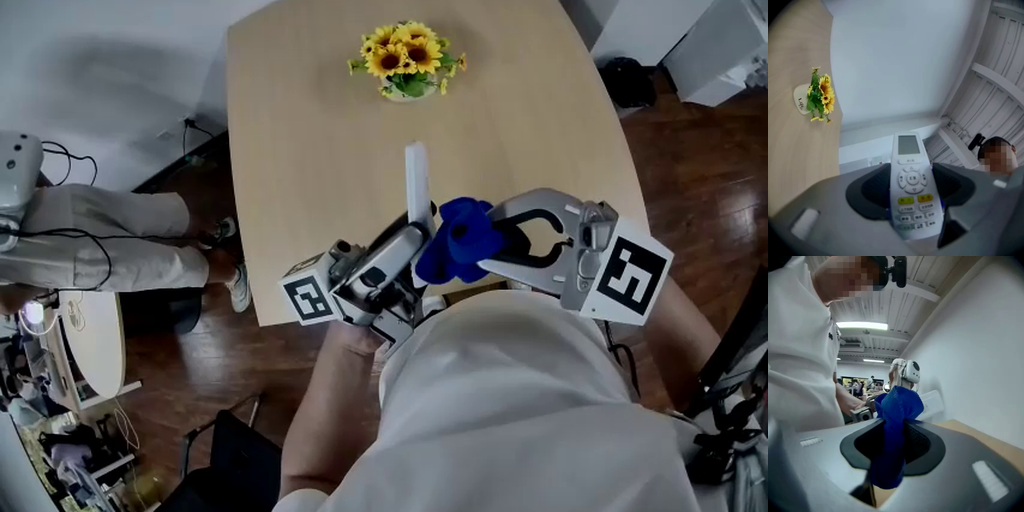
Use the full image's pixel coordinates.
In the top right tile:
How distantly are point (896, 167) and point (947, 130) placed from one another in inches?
81.30

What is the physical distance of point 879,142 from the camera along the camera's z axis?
112.8cm

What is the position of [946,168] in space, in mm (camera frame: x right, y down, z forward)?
(51, 43, 62)

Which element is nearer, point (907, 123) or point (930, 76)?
point (930, 76)

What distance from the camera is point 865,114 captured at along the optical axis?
95.1 cm

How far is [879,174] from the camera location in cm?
7.1

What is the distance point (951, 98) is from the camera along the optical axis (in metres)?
1.233

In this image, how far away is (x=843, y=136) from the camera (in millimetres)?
966

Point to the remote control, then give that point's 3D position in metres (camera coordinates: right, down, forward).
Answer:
[912, 182], at (0.016, 0.060, 0.071)

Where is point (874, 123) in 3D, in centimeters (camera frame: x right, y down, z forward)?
(-32.1, -7.1, 113.3)

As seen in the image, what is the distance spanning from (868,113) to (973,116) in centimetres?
209.8

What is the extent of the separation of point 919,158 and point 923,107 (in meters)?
1.343

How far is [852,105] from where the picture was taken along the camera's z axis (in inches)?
31.31

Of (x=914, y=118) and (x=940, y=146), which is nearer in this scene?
(x=914, y=118)

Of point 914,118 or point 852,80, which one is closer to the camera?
point 852,80

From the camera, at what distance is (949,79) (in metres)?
0.963

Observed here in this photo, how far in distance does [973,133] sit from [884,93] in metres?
2.042

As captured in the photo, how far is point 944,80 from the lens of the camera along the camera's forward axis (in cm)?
96.3
